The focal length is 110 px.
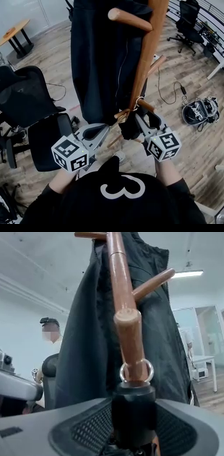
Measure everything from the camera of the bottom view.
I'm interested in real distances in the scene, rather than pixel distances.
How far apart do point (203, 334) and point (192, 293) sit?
1651 mm

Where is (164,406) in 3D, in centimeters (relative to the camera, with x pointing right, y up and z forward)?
(4.0, -5.1, 7.3)

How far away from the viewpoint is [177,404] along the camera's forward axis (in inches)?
2.75

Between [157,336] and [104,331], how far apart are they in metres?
0.09

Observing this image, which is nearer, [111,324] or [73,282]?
[111,324]

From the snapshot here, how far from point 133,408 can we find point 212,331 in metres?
4.59

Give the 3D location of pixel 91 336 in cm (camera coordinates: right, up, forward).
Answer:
(-4.5, 1.5, 24.0)

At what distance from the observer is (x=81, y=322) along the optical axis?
23.8cm

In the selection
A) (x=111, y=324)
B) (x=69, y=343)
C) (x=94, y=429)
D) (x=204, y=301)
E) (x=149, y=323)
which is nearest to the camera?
(x=94, y=429)

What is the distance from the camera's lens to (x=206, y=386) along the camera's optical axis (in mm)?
1848

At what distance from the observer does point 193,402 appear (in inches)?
5.59

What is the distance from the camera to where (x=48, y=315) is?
11.027 ft

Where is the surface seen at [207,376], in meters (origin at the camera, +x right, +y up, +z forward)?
(2.809, -0.981, 2.416)

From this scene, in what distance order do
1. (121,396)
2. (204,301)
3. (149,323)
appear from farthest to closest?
(204,301) > (149,323) > (121,396)

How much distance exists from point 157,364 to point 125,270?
0.16 m

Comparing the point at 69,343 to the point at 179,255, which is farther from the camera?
the point at 179,255

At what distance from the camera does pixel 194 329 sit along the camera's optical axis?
9.657 feet

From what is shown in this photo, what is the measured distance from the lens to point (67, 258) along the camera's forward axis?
252.3 centimetres

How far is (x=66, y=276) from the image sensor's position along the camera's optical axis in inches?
123.96

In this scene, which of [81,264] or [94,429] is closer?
[94,429]

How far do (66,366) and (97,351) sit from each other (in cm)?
7.1

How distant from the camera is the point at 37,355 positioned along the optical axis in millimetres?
2830

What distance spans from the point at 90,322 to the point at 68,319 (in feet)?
0.16
